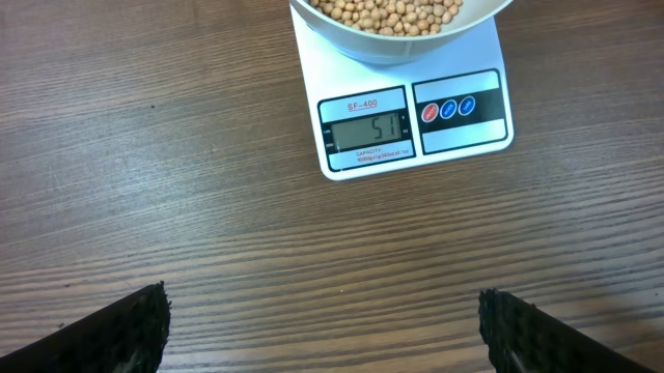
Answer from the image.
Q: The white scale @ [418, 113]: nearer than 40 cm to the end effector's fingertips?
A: yes
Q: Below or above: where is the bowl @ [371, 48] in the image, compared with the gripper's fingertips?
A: above
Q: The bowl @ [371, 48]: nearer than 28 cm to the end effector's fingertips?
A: yes
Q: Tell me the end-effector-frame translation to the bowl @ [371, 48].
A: right 2.3 cm, up 5.9 cm, forward 13.7 cm
